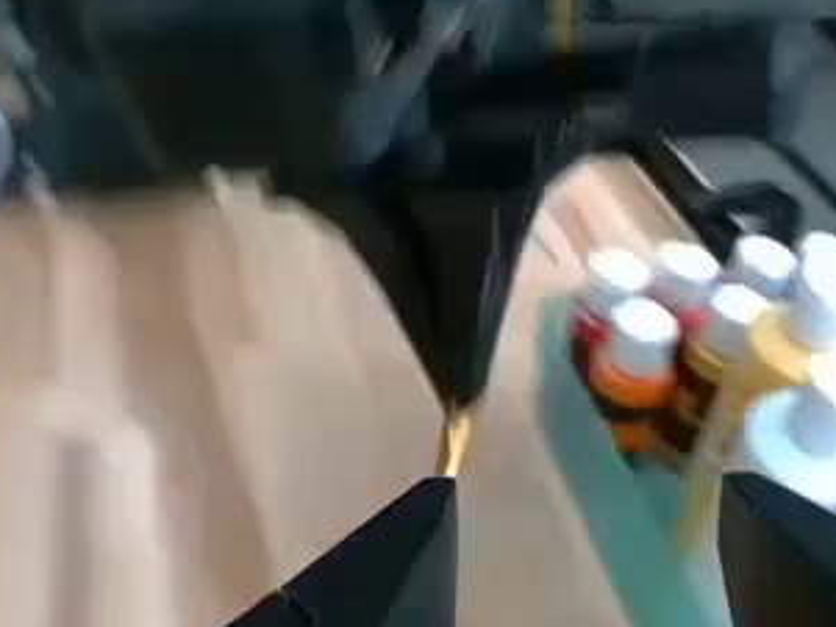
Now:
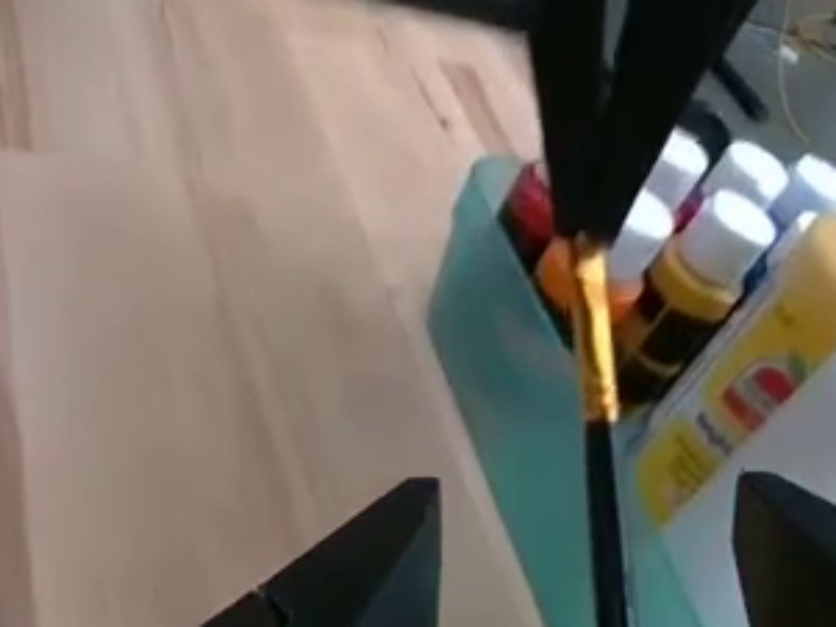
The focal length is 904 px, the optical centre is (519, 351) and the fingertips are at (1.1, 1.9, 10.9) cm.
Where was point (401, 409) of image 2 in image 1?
[520, 487]
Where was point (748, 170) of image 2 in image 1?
[753, 261]
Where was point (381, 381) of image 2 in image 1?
[504, 468]
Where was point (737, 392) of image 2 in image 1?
[724, 439]
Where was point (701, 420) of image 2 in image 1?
[712, 460]
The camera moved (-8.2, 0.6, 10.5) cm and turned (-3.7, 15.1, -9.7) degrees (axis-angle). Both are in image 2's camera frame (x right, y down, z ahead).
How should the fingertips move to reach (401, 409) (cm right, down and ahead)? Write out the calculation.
Same point in image 1: (520, 487)
Lens distortion: small
Without the rotation = (520, 487) rotated by (3.7, -15.1, 9.7) degrees = (259, 409)
Disparity in x = 259 - 401 = -142 px
Pixels from centre = 259 - 519 = -260 px
Depth = (focal length * move right - pixels from centre * move ahead) / disparity = (904 * (-8.2) - (-260) * 10.5) / (-142) = (-7412.8 - (-2730)) / (-142) = -4682.8 / (-142) = 33.0 cm
Right of the camera = (x - centre x) * depth / focal length = (401 - 519) * 33.0 / 904 = -4.3 cm
Down from the camera = (y - centre y) * depth / focal length = (409 - 351) * 33.0 / 904 = 2.1 cm
From the fingertips = (right, down, depth) - fingertips = (-4.3, 2.1, 33.0) - (1.1, 1.9, 10.9) = (-5.4, 0.2, 22.1) cm
Between the fingers? no
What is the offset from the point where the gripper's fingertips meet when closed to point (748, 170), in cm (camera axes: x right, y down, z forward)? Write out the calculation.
Same point in image 1: (753, 261)
Lens distortion: small
Without the rotation = (753, 261) rotated by (3.7, -15.1, 9.7) degrees = (528, 226)
Disparity in x = 528 - 748 = -220 px
Pixels from centre = 528 - 519 = 9 px
Depth = (focal length * move right - pixels from centre * move ahead) / disparity = (904 * (-8.2) - 9 * 10.5) / (-220) = (-7412.8 - 94.5) / (-220) = -7507.3 / (-220) = 34.1 cm
Right of the camera = (x - centre x) * depth / focal length = (748 - 519) * 34.1 / 904 = 8.6 cm
Down from the camera = (y - centre y) * depth / focal length = (170 - 351) * 34.1 / 904 = -6.8 cm
From the fingertips = (right, down, depth) - fingertips = (8.6, -6.8, 34.1) - (1.1, 1.9, 10.9) = (7.5, -8.7, 23.2) cm
Between the fingers? no
